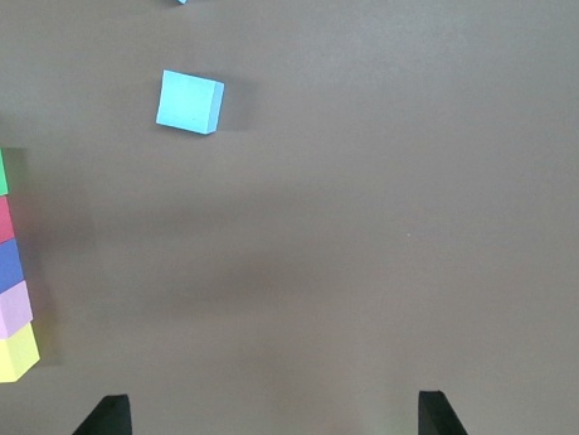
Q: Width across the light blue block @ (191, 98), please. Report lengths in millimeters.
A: ~69 millimeters
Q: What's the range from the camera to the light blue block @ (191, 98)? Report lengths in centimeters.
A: ~55.5 centimeters
